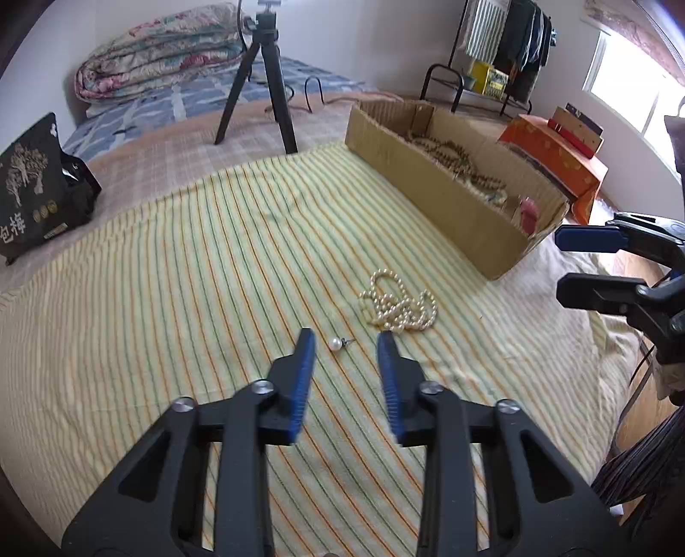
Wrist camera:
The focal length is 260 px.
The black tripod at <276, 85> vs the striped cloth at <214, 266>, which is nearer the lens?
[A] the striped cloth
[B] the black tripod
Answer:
[A]
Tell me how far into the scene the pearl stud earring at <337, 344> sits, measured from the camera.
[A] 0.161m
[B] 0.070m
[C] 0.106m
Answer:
[A]
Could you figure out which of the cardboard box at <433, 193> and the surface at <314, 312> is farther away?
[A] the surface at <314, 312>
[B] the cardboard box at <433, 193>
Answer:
[B]
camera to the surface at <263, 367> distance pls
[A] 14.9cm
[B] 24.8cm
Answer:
[A]
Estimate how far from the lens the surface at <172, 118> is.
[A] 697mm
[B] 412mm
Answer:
[B]
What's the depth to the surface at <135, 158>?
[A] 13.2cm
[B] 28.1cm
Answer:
[B]
